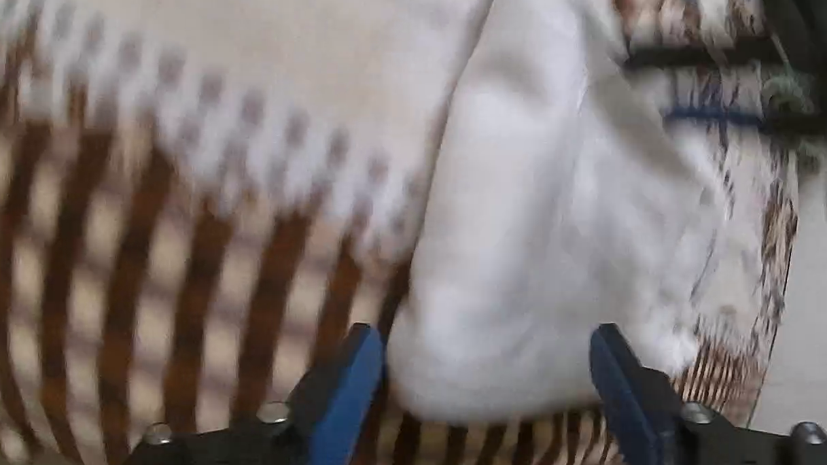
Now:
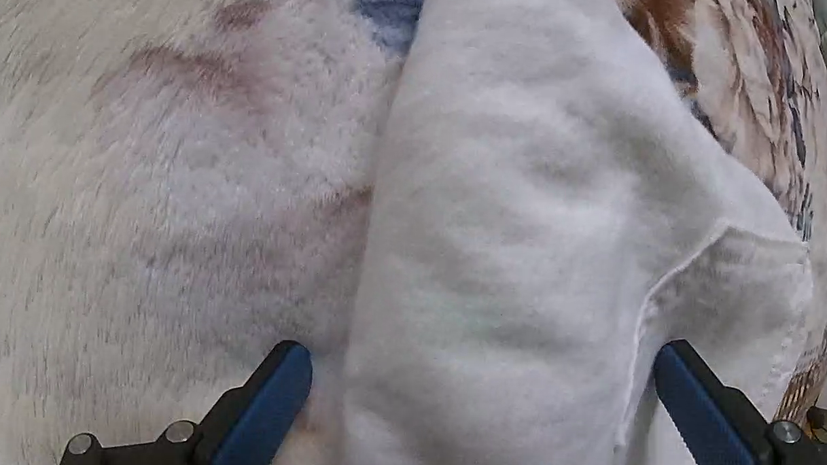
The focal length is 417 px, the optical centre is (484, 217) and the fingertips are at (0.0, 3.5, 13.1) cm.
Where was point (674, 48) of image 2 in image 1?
[623, 30]
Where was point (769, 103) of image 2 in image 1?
[691, 94]
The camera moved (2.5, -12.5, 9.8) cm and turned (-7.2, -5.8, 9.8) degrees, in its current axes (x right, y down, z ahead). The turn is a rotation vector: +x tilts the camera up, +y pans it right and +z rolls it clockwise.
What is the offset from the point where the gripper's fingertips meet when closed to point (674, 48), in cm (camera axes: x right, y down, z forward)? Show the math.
Match in image 1: (623, 30)
Lens distortion: too large to triangulate
Estimated depth ≈ 15.0 cm
Right of the camera ≈ 7.9 cm
Down from the camera ≈ -7.0 cm
Offset = (right, down, depth) - fingertips = (7.9, -7.0, 15.0) - (0.0, 3.5, 13.1) = (7.9, -10.5, 1.9) cm
Is that point where the fingertips would close? no
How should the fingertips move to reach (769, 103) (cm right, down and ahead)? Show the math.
Match in image 1: (691, 94)
Lens distortion: too large to triangulate
Estimated depth ≈ 21.6 cm
Right of the camera ≈ 18.5 cm
Down from the camera ≈ -7.4 cm
Offset = (right, down, depth) - fingertips = (18.5, -7.4, 21.6) - (0.0, 3.5, 13.1) = (18.5, -10.9, 8.5) cm
Is that point where the fingertips would close? no
